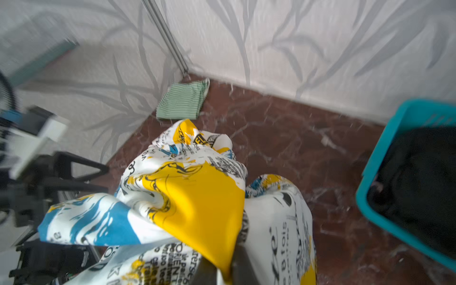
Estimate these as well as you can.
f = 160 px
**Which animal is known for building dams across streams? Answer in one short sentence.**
Beavers are known for building dams across streams.

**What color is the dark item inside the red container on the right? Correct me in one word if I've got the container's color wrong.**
Teal

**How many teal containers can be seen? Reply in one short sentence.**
There is one teal container.

**Give the horizontal offset in the image from the fingertips to the teal basket at pixel (385, 158).**
Right: 31 cm

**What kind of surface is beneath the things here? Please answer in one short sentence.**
They are on a dark reddish-brown surface with a marbled pattern.

